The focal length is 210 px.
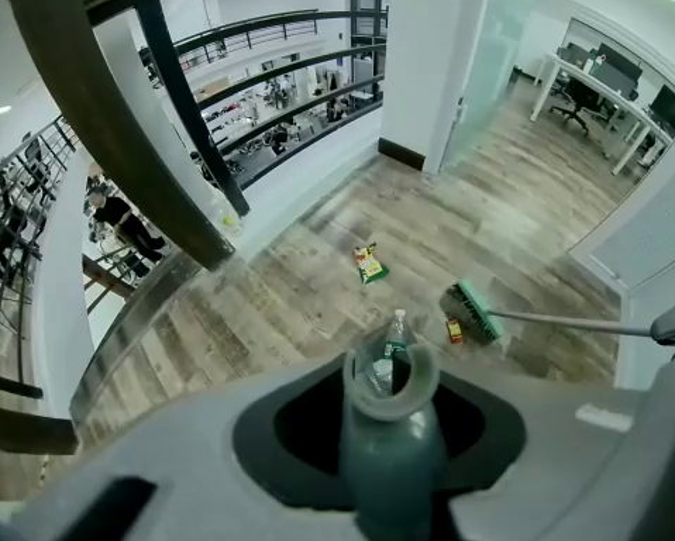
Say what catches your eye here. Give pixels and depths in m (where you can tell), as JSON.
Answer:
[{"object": "yellow-green snack wrapper", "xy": [368, 264], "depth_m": 0.824}, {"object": "plastic bottle", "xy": [396, 334]}, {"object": "grey-green dustpan handle", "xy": [388, 472]}]

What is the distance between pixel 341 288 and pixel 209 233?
1.847 ft

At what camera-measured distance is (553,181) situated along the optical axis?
99.8 cm

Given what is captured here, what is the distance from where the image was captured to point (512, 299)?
704 millimetres

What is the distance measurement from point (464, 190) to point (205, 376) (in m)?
1.484

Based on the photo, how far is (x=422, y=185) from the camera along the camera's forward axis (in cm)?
103.2

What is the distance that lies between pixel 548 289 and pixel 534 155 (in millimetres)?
1289

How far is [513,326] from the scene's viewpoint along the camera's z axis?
658mm

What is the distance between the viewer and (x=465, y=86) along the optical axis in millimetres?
620

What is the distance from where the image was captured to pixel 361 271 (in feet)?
2.718

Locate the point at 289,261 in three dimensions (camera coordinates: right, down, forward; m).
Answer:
(-0.203, -0.037, 0.898)

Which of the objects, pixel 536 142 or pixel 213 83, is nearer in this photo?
pixel 536 142

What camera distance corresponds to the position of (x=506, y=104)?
5.351 ft

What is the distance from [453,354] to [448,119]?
103.2cm

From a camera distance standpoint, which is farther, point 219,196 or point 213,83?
point 213,83

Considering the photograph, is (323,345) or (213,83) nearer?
(323,345)

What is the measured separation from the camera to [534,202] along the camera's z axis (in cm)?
91.8

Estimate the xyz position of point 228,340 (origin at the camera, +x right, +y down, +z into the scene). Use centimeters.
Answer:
(-41.4, 26.7, 77.0)
